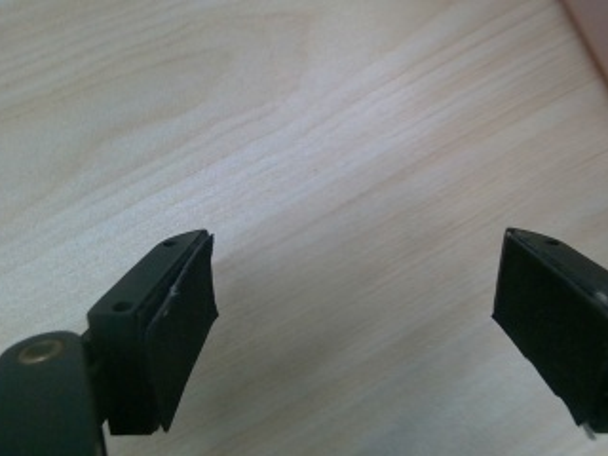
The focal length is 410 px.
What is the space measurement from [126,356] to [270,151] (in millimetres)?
82

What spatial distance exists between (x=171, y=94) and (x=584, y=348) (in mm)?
126

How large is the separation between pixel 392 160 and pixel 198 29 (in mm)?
76

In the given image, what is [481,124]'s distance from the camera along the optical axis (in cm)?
14.3

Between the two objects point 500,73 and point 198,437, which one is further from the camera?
point 500,73

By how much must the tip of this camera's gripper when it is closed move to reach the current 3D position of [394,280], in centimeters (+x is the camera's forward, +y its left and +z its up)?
(2.0, -1.7, -0.9)

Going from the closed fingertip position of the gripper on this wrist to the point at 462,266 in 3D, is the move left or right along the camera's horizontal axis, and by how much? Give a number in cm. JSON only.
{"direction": "right", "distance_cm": 4.0}

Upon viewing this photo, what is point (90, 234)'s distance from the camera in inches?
4.85

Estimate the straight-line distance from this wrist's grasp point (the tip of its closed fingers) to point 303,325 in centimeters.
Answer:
3.0

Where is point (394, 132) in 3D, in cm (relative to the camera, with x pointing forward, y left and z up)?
(13.9, -3.1, 3.2)

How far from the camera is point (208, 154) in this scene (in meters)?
0.130

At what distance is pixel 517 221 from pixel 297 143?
81 millimetres

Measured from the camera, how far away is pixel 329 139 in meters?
0.135

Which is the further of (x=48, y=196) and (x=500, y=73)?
(x=500, y=73)

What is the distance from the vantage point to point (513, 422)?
0.439 feet

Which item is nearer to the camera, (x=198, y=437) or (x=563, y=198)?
(x=198, y=437)

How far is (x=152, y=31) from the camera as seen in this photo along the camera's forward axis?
132 mm

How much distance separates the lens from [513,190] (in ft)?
0.466

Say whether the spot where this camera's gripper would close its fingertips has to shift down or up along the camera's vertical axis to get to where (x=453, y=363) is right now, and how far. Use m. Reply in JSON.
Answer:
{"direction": "down", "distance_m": 0.037}

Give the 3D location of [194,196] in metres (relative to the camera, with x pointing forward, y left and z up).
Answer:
(0.128, 0.034, 0.010)

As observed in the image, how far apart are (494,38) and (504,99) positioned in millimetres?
23

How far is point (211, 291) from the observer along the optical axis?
9.7 cm

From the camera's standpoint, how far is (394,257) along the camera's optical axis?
134mm

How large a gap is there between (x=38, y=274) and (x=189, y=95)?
6.9 cm

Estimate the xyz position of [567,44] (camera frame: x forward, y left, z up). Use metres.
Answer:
(0.151, -0.099, 0.069)
